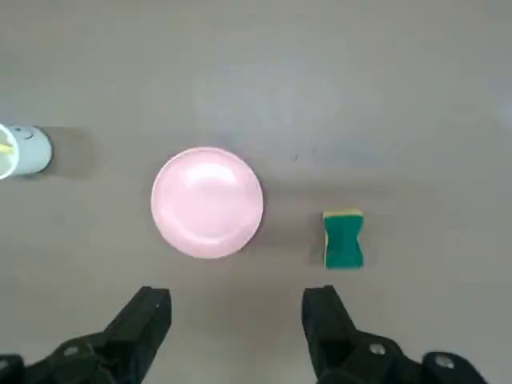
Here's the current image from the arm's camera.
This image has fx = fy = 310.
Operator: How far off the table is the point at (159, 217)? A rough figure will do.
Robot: 2 centimeters
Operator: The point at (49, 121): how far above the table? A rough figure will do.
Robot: 0 centimeters
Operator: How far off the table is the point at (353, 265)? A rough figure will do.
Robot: 2 centimeters
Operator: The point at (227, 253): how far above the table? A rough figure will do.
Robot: 2 centimeters
